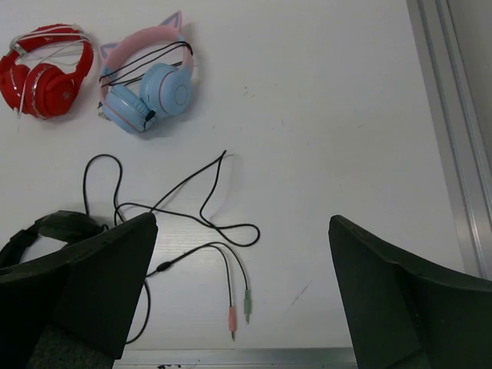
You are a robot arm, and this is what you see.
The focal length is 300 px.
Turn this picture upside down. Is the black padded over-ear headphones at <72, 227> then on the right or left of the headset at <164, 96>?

right

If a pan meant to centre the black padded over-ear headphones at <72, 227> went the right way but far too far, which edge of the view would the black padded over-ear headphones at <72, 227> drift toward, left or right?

right

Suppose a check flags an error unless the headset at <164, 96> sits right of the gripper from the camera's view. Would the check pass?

no

